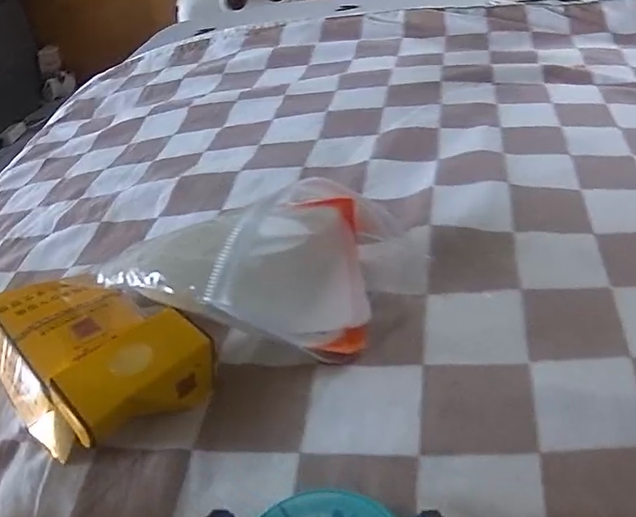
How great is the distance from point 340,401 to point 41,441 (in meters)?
0.112

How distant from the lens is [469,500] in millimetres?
164

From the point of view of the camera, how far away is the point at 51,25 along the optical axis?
1.391 metres

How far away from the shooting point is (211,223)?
0.214m

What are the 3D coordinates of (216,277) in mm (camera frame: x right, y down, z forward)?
(-34, 6, 208)

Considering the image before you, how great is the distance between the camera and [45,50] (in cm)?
140.8

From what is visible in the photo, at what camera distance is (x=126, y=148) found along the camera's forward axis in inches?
17.19

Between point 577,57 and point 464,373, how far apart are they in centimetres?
36.1

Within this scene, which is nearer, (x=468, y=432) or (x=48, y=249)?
(x=468, y=432)

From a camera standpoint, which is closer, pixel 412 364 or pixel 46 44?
pixel 412 364

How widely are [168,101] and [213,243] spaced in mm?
329

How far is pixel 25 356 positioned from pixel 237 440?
0.088m

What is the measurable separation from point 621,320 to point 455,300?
0.217 feet

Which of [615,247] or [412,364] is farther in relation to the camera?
[615,247]

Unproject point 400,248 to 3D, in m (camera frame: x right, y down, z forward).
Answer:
(0.036, -0.005, 0.269)

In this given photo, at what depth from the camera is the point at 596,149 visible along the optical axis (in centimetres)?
32.4

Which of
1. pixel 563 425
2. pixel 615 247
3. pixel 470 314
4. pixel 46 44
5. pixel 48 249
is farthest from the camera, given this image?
pixel 46 44

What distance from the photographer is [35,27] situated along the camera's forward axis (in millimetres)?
1397

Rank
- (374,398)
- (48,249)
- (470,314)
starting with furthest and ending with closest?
1. (48,249)
2. (470,314)
3. (374,398)

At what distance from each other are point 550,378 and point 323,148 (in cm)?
21.6

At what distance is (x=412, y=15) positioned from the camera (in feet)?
1.764

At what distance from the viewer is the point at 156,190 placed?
0.364 metres

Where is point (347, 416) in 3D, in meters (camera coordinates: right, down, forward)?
(0.010, 0.052, 0.198)
